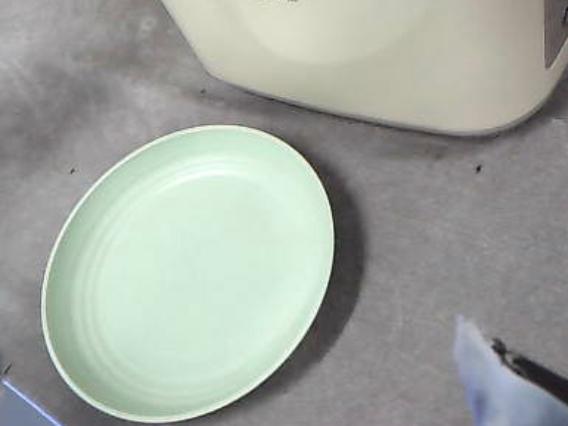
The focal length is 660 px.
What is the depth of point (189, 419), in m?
0.356
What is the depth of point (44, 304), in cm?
43.1
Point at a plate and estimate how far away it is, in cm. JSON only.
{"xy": [70, 238], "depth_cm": 45.4}
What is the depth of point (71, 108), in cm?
54.9
